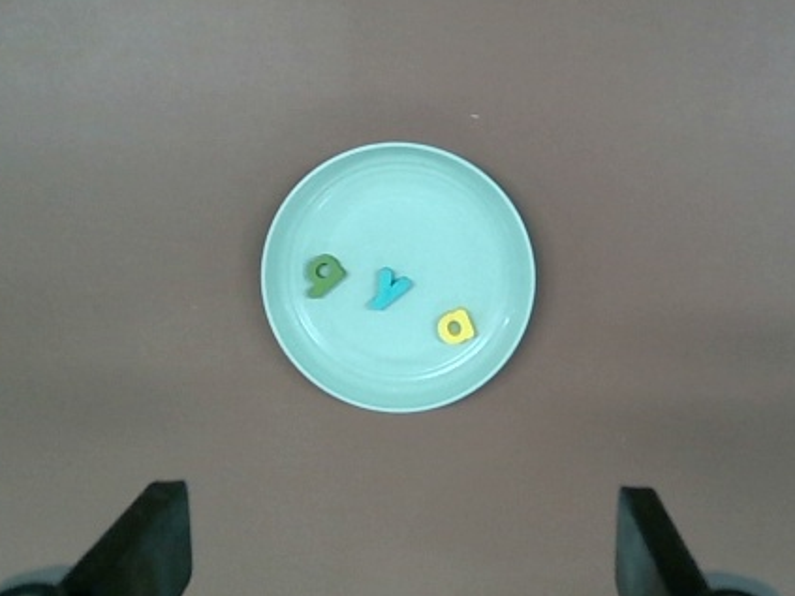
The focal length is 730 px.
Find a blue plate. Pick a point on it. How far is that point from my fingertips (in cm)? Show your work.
Where the fingertips would meet: pixel (409, 502), depth ≈ 16.4 cm
Blue plate: pixel (412, 211), depth ≈ 53.7 cm
Forward = object depth - fingertip depth = 53.7 - 16.4 = 37.3 cm
Right of the fingertips ≈ -2.2 cm
Down from the fingertips ≈ -7.9 cm
Total distance = √(forward² + right² + down²) = √(37.3² + (-2.2)² + (-7.9)²) = 38.2 cm
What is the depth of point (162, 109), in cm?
53.9
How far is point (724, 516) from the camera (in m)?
0.568
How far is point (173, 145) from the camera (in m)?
0.542
